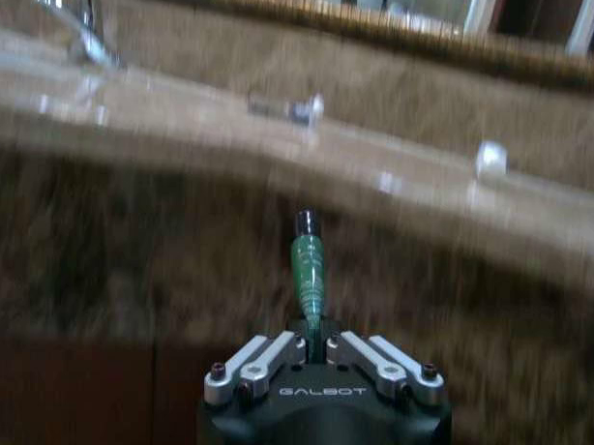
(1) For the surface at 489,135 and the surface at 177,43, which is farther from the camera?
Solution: That's the surface at 177,43.
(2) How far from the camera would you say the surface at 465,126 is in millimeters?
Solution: Looks like 614 mm.
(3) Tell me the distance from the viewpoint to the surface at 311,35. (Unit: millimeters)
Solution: Looks like 649 mm.
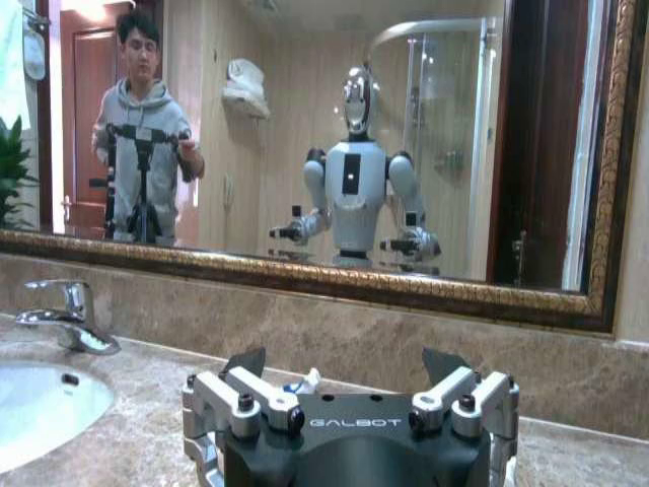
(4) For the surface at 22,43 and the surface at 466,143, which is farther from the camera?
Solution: That's the surface at 466,143.
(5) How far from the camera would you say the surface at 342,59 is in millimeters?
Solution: Looks like 3215 mm.
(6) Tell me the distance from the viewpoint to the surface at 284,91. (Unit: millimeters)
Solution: Looks like 3324 mm.
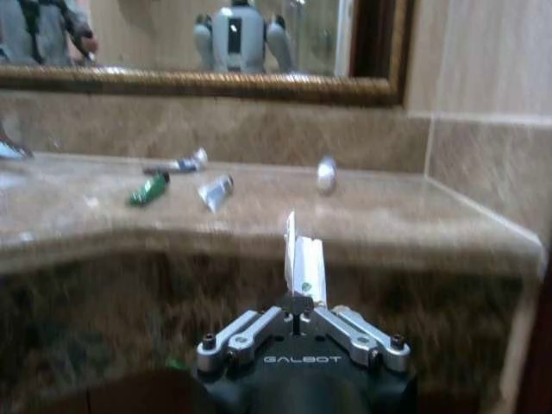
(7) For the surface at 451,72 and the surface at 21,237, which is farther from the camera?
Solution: That's the surface at 451,72.
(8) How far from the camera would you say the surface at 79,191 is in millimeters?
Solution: Looks like 501 mm.
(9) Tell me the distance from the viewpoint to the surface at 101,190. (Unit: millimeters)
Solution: Looks like 512 mm.
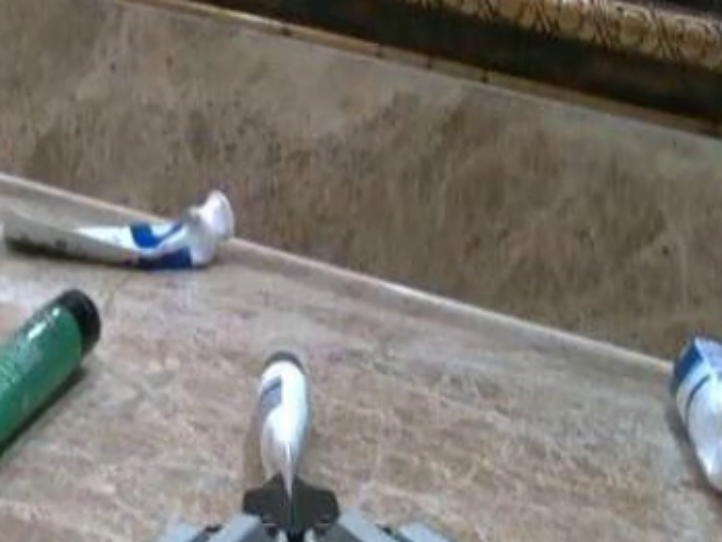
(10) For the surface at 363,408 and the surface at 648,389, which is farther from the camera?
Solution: That's the surface at 648,389.
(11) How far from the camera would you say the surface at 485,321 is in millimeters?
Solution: Looks like 509 mm.
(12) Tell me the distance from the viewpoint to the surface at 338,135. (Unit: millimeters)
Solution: Looks like 508 mm.
